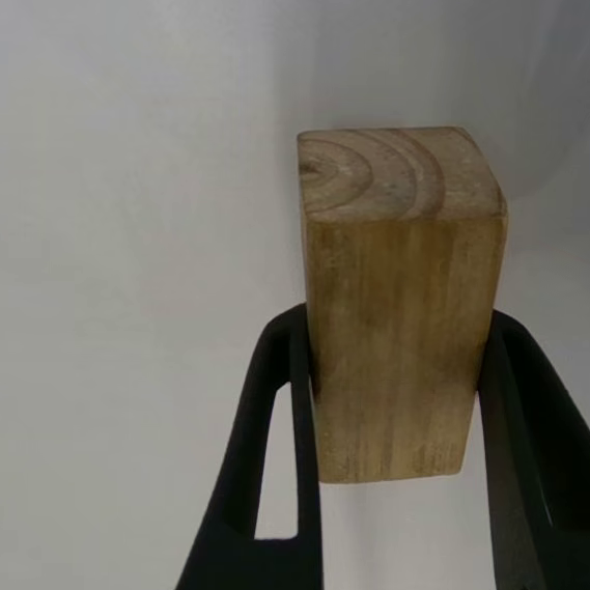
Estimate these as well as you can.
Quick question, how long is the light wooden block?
The real-world length of the light wooden block comes to approximately 6.3 cm.
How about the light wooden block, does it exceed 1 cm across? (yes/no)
Yes.
